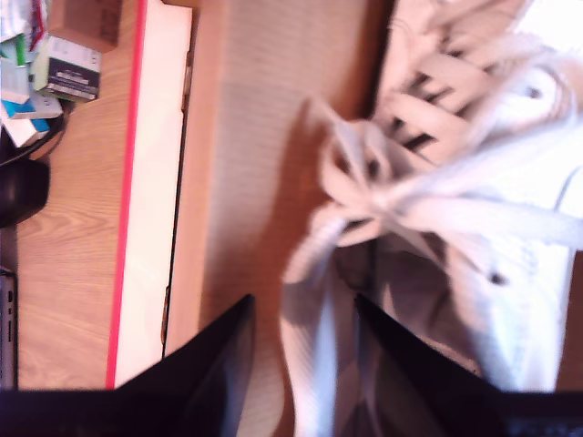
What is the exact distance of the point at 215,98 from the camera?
0.445 feet

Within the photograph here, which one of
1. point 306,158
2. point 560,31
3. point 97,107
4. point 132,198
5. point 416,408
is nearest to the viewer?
point 416,408

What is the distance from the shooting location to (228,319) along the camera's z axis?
0.364 ft

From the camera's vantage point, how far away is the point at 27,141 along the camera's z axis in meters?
0.499

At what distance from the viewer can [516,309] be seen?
0.106m

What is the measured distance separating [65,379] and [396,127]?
481 millimetres

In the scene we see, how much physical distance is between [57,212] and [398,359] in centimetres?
50.6

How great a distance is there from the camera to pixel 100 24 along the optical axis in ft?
1.313

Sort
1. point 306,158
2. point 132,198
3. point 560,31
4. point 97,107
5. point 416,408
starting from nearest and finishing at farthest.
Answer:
1. point 416,408
2. point 560,31
3. point 306,158
4. point 132,198
5. point 97,107

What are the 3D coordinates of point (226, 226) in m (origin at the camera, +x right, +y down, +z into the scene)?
(-0.024, 0.003, 0.143)

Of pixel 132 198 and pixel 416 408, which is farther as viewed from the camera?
pixel 132 198

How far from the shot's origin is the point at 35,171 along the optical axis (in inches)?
20.29

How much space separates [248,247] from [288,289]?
2.5cm

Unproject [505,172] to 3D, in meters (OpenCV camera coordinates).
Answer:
(0.048, -0.011, 0.096)

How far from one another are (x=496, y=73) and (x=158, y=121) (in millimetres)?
258

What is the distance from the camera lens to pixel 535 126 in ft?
0.325

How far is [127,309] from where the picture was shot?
0.312 metres

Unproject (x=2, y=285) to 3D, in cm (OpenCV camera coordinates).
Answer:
(-39.8, 9.1, 56.2)

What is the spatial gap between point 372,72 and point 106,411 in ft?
0.555

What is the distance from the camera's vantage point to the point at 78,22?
0.385m

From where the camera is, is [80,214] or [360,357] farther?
[80,214]

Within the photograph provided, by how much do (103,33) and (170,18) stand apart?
13.4 cm

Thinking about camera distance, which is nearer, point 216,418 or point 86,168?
point 216,418
